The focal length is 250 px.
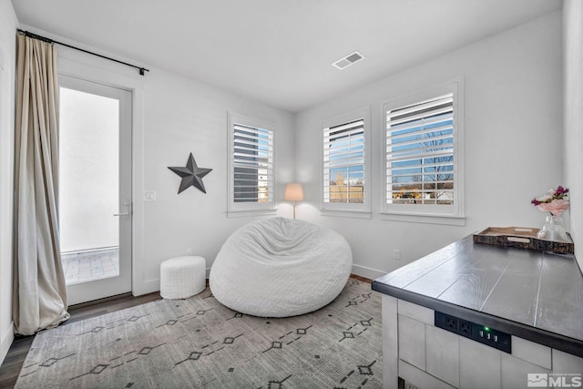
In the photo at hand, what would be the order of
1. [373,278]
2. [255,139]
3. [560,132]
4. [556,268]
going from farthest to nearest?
[255,139], [373,278], [560,132], [556,268]

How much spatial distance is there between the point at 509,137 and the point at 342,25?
73.7 inches

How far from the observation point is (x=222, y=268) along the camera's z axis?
2.58 m

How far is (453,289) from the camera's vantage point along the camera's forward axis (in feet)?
3.11

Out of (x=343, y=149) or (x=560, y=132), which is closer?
(x=560, y=132)

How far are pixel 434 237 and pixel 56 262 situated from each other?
12.5ft

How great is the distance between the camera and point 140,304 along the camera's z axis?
2615mm

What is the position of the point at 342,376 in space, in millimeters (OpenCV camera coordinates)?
(317, 1141, 1566)

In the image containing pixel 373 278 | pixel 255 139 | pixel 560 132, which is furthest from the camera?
pixel 255 139

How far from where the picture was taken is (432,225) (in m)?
2.85

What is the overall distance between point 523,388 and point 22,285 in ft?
10.3

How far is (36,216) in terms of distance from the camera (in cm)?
219

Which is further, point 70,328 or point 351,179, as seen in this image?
point 351,179

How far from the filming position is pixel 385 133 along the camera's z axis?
326cm

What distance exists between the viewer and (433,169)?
2828 mm

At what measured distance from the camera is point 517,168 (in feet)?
7.57

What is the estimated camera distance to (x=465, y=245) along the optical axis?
1734 mm

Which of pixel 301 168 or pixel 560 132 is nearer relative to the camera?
pixel 560 132

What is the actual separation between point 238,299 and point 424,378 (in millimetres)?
1781

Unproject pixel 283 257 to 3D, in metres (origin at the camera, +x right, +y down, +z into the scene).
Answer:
(-0.09, 0.73, 2.92)

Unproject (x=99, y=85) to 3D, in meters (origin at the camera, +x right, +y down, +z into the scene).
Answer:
(-2.07, -1.18, 2.70)

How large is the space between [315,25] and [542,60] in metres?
2.00

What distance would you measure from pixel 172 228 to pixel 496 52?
397 cm
